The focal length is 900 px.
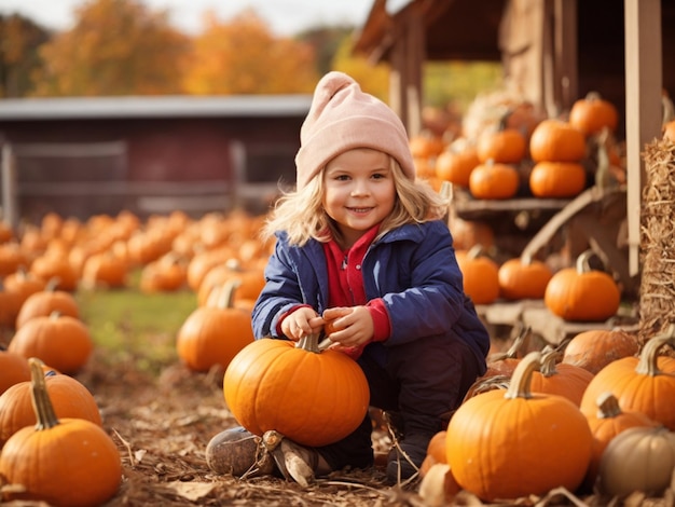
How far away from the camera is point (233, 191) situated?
1803 centimetres

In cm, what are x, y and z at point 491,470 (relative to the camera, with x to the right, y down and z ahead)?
(42, 60, 248)

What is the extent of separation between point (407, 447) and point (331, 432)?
0.26 metres

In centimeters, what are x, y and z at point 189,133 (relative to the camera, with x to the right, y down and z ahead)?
(-362, -294, 2205)

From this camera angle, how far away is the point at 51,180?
20297 millimetres

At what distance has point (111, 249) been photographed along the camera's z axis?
12.7 m

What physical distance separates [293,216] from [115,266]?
750cm

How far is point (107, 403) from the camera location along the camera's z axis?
4.81m

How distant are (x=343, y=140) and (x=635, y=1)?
1617mm

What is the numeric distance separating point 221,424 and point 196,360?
3.32 feet

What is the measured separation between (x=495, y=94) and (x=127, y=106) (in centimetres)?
1445

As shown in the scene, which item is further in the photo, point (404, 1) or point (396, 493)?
point (404, 1)

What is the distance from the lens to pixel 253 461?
3117mm

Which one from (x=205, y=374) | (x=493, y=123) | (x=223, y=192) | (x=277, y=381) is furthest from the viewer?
(x=223, y=192)

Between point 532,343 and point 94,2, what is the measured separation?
3924cm

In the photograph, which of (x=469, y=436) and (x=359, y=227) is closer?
(x=469, y=436)

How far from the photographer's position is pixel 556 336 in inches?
193

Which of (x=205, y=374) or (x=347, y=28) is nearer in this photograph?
(x=205, y=374)

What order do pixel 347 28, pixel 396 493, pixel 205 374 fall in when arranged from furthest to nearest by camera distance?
pixel 347 28 → pixel 205 374 → pixel 396 493

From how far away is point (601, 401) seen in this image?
2.61m

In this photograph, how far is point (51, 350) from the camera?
17.2 feet

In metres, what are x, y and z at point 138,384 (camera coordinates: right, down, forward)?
(-1.18, 0.78, 5.36)

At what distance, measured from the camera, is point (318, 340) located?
3168mm
